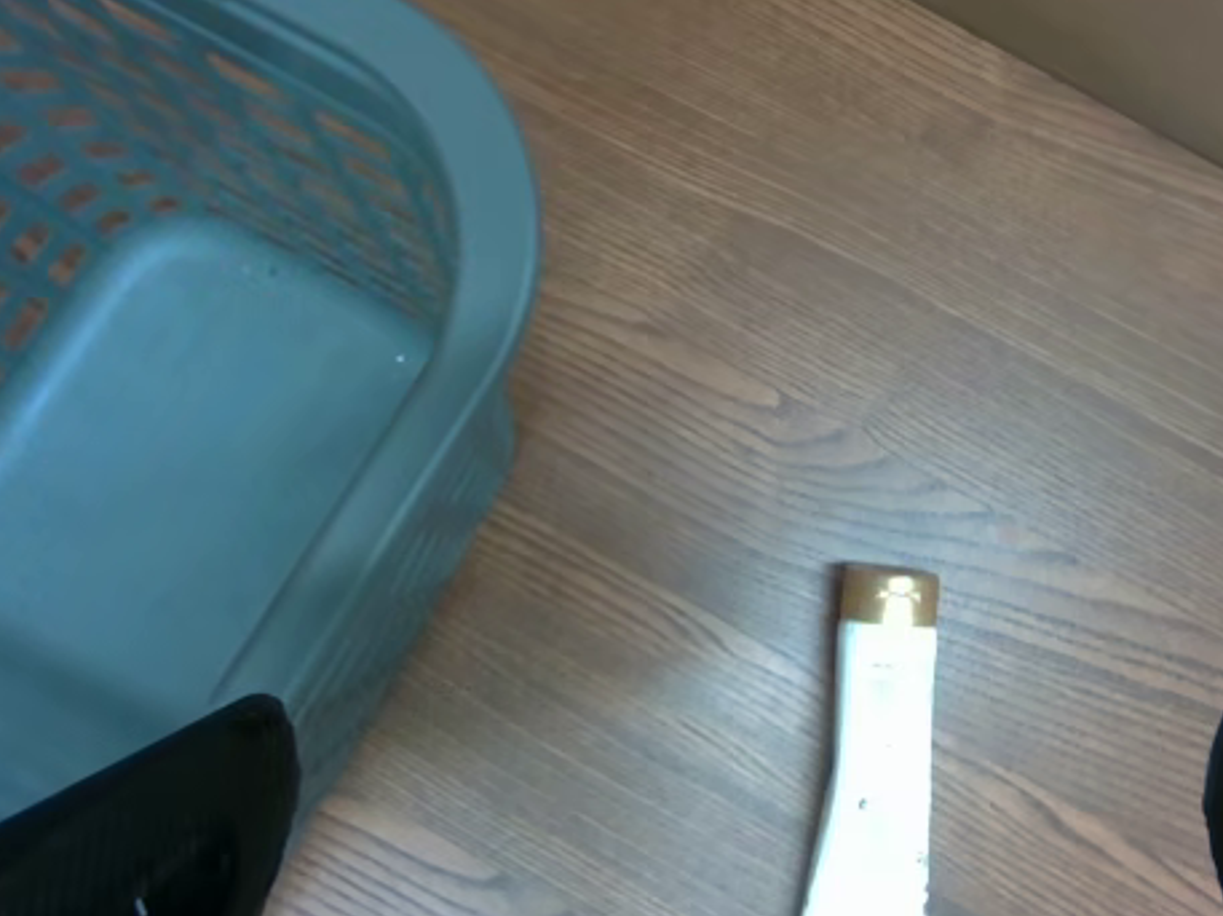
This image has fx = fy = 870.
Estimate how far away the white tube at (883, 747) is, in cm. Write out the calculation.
Physical size: about 4.7 cm
Edges: (835, 741), (931, 753)
Size in the image = sqrt((931 - 835)^2 + (753 - 741)^2) = 97 px
Distance from the camera = focal length * physical size / size in the image = 870 * 4.7 / 97 = 42.2 cm
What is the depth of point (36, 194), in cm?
38.0
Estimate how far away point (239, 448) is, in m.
0.439
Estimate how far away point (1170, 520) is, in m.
0.482
